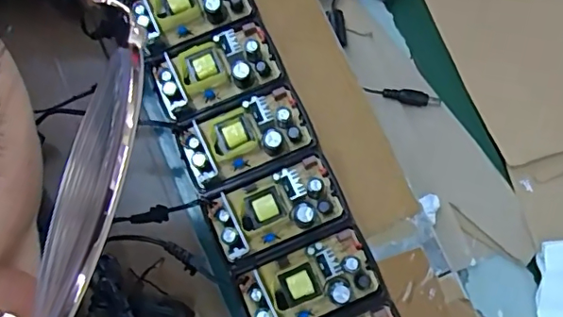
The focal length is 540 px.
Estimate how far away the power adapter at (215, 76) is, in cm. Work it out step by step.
Endpoints: (157, 94), (272, 45)
Physical size ≈ 7.9 cm
Apparent size = √((272 - 157)² + (94 - 45)²) = 125 px
Depth = focal length × physical size / apparent size = 540 × 7.9 / 125 = 34.1 cm
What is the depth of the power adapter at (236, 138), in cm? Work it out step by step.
Endpoints: (186, 162), (302, 112)
Physical size ≈ 7.8 cm
Apparent size = √((302 - 186)² + (162 - 112)²) = 126 px
Depth = focal length × physical size / apparent size = 540 × 7.8 / 126 = 33.4 cm
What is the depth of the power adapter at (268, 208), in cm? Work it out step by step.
Endpoints: (216, 232), (334, 183)
Physical size ≈ 7.6 cm
Apparent size = √((334 - 216)² + (232 - 183)²) = 128 px
Depth = focal length × physical size / apparent size = 540 × 7.6 / 128 = 32.1 cm
